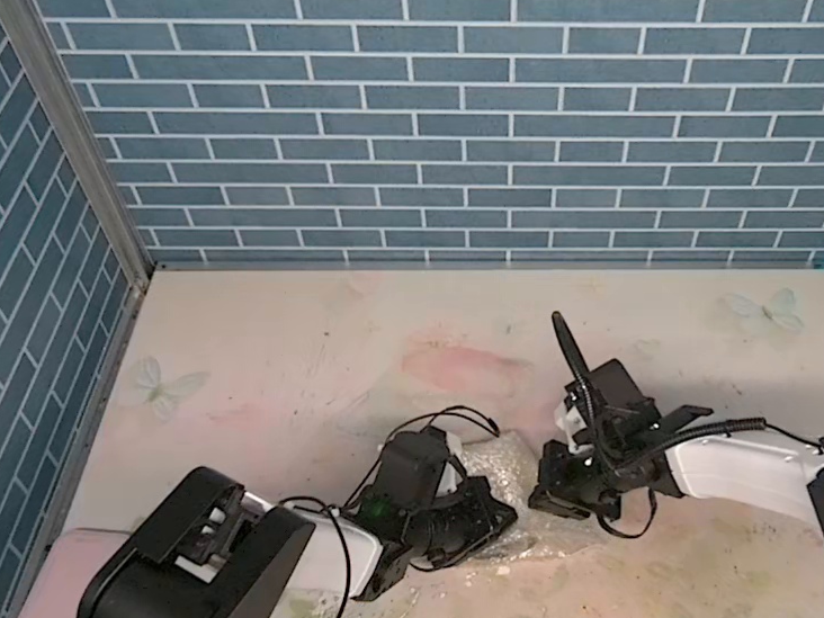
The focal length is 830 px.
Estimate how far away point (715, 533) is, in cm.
97.6
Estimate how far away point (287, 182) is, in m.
1.155
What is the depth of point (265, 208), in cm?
118.7
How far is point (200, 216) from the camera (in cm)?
121.0
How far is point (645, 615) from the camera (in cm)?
90.2
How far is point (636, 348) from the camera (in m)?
1.145
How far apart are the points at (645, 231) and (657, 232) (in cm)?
1.8
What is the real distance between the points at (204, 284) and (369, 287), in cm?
24.4
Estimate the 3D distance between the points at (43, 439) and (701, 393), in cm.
83.5
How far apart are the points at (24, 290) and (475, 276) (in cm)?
58.8
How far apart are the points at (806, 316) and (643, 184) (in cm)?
30.6
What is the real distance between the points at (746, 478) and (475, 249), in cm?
69.5
